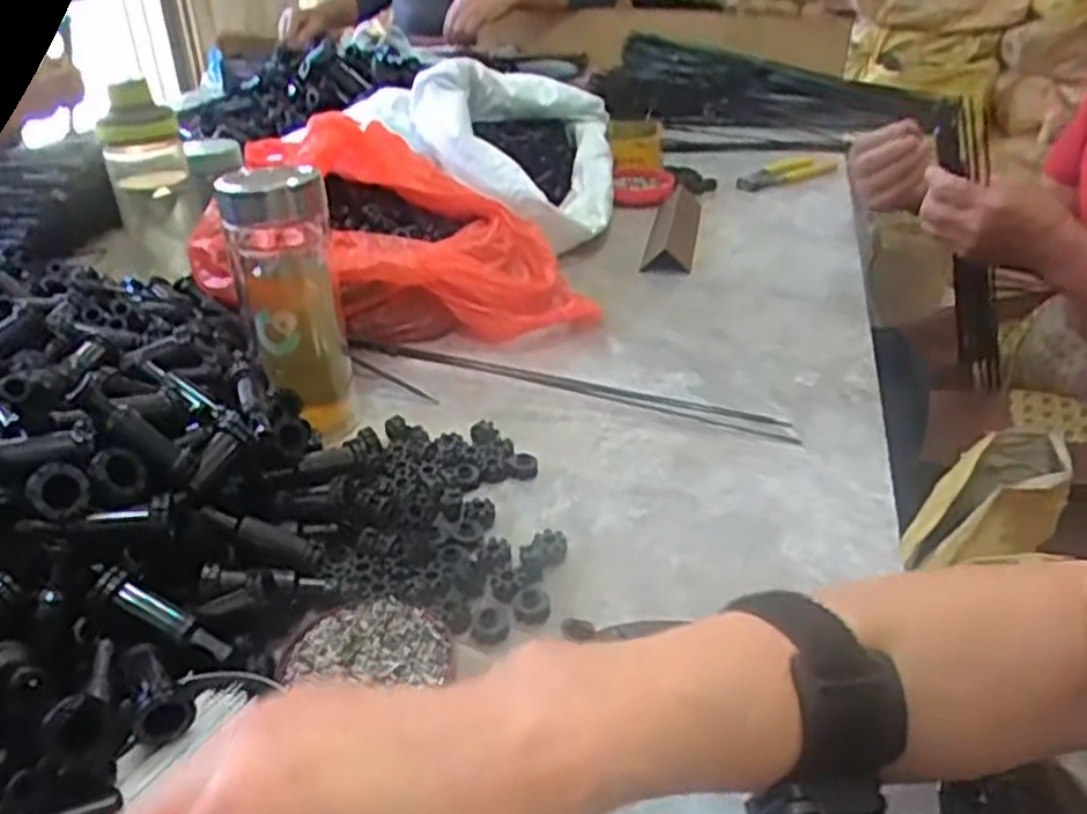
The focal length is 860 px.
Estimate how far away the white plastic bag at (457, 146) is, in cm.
96.9
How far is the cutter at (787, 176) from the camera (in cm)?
114.4
